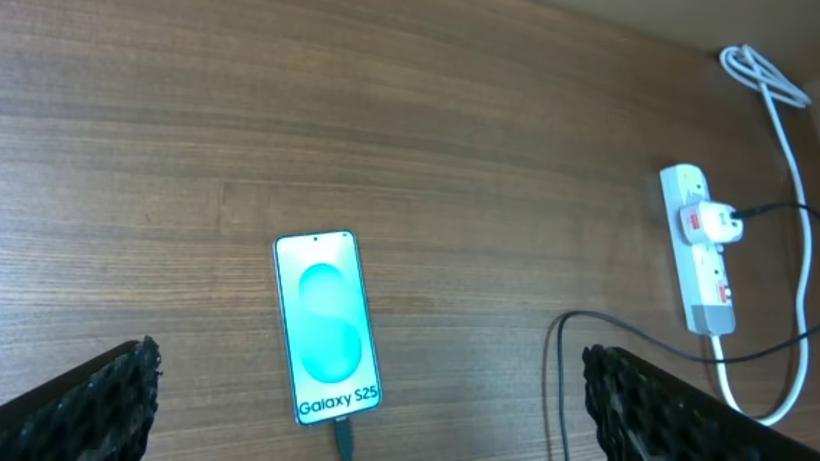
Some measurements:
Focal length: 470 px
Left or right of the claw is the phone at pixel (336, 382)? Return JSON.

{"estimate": "left"}

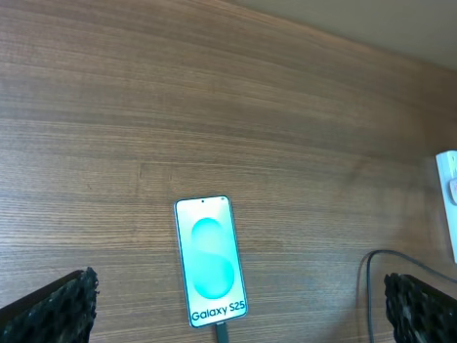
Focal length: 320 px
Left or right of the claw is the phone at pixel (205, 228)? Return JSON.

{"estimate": "left"}

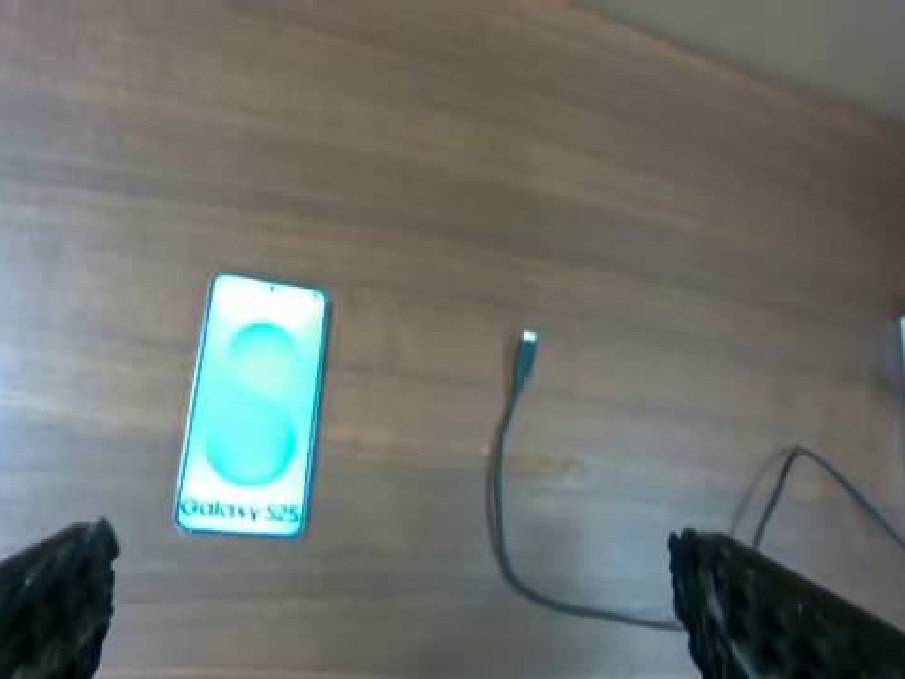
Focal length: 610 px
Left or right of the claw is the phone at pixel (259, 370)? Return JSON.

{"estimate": "left"}

